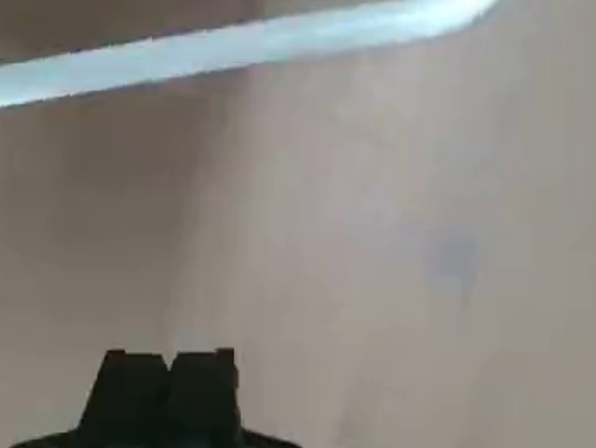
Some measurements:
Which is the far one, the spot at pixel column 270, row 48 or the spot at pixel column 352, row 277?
The spot at pixel column 352, row 277

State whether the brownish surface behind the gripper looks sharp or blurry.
Blurry

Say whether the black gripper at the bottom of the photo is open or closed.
The gripper is closed or very nearly closed, with its two fingers side by side.

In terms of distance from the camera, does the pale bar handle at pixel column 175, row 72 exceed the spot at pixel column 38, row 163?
No

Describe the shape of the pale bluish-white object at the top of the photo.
It is a long, narrow bar that curves upward at its right end.

